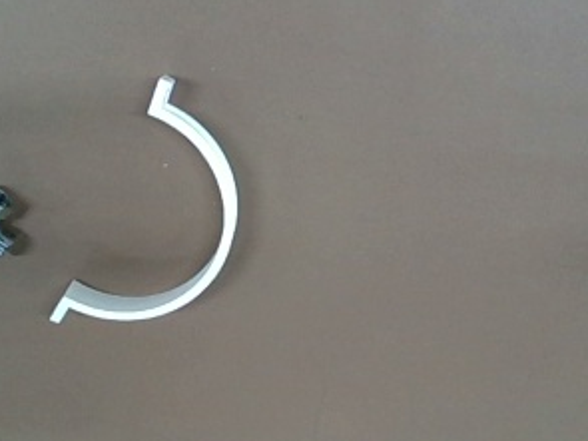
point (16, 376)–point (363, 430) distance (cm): 26.7
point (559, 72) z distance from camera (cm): 51.7
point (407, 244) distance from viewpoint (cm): 55.3
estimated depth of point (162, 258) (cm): 55.7
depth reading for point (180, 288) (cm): 55.5
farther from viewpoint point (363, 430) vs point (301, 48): point (363, 430)
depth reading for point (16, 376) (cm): 58.5
